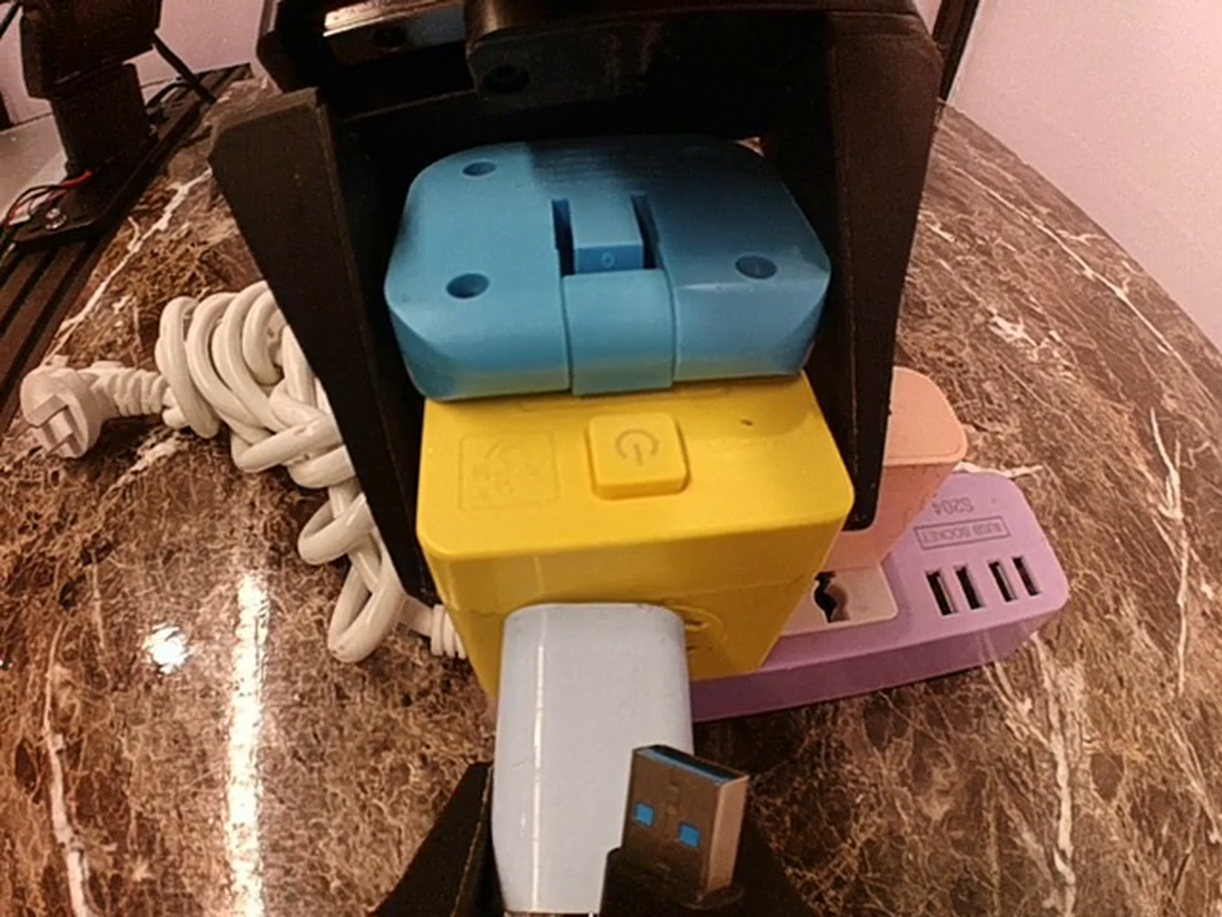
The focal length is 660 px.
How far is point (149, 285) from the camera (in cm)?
25.1
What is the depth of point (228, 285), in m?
0.251
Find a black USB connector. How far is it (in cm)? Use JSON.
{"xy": [671, 824], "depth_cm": 5.7}
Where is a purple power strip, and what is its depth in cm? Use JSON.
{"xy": [955, 593], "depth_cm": 14.5}
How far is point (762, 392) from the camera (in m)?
0.091
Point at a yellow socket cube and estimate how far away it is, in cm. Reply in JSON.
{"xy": [632, 516], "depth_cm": 8.0}
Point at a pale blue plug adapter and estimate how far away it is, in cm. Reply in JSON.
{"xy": [573, 746], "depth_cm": 7.5}
